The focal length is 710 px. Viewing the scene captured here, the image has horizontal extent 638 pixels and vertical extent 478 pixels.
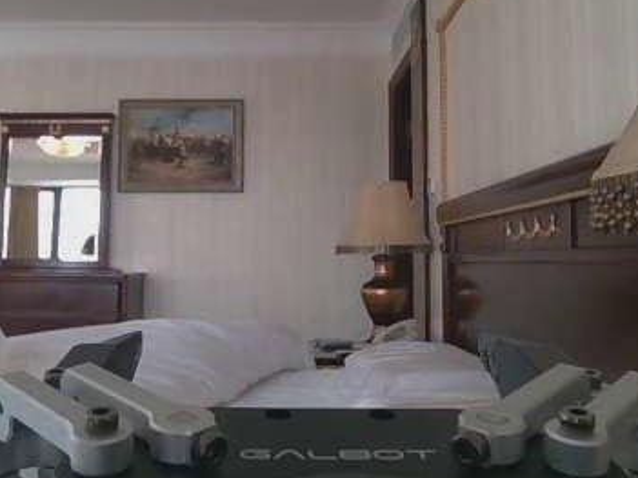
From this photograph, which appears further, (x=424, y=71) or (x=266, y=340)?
(x=424, y=71)

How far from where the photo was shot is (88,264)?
14.409ft

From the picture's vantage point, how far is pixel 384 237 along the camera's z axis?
3.10 metres

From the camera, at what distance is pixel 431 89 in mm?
3253

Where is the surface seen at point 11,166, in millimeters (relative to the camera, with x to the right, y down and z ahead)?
(-1947, -461, 4390)

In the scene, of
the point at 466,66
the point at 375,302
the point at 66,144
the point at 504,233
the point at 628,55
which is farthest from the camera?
the point at 66,144

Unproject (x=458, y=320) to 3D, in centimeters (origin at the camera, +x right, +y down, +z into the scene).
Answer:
(49.6, 28.7, 260.0)

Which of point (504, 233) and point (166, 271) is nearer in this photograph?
point (504, 233)

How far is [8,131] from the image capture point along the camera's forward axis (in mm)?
4375

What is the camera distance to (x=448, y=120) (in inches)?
114.83

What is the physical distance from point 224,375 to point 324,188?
2.67 m

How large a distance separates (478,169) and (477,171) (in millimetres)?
28

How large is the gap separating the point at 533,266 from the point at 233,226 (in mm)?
2883

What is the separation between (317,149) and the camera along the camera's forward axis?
178.43 inches

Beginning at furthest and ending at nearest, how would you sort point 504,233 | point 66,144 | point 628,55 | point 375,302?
point 66,144 > point 375,302 > point 504,233 > point 628,55

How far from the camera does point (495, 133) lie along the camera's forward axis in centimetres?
226.8

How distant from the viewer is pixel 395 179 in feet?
14.49

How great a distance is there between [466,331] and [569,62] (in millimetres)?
1112

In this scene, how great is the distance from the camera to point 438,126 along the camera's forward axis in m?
3.11

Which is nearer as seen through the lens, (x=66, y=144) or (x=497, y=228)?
(x=497, y=228)

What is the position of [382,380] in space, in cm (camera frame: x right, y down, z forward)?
(16.5, 36.9, 191.6)

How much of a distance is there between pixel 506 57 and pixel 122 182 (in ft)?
9.62

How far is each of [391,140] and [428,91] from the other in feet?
3.73
